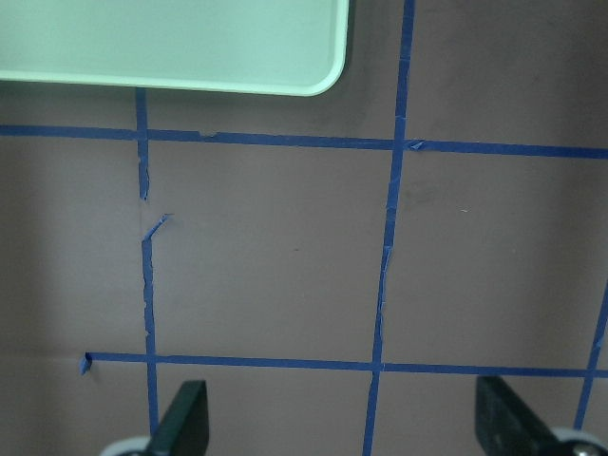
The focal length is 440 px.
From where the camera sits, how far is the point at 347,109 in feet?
1.363

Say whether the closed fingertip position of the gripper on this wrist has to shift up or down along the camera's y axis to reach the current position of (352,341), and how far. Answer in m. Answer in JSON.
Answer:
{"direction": "down", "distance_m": 0.064}

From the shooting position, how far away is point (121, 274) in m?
0.455

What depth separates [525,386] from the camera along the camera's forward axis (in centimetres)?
49.5

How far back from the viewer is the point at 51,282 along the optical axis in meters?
0.456

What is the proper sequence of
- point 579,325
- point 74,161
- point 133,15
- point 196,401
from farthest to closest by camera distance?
point 579,325 → point 74,161 → point 133,15 → point 196,401

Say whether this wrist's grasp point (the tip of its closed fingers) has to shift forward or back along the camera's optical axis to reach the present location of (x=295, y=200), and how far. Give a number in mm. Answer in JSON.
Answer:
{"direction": "forward", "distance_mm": 277}

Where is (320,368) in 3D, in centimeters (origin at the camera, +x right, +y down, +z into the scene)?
(1.7, 15.3, 48.6)

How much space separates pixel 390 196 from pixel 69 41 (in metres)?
0.329

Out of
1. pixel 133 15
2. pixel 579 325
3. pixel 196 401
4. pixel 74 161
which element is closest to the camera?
pixel 196 401

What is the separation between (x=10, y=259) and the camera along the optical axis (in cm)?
44.9

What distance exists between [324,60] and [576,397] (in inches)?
18.21

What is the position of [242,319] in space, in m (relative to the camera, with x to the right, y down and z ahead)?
(-0.067, 0.096, 0.470)

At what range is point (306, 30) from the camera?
396 millimetres

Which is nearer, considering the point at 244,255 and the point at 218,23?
the point at 218,23

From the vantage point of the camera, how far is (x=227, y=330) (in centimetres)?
47.2

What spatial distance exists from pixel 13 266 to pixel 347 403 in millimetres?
384

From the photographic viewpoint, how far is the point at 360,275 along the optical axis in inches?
18.06

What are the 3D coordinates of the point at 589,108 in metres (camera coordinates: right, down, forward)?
(0.270, -0.115, 0.417)

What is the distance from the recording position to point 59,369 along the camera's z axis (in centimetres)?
48.2

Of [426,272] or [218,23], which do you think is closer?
[218,23]

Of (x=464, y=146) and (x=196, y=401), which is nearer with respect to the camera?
(x=196, y=401)

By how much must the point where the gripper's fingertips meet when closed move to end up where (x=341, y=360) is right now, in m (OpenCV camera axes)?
(0.028, 0.086, 0.323)

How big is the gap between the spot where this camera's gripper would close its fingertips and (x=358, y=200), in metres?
0.294

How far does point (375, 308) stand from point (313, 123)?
0.203 m

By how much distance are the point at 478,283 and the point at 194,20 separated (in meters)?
0.378

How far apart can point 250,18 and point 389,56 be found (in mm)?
130
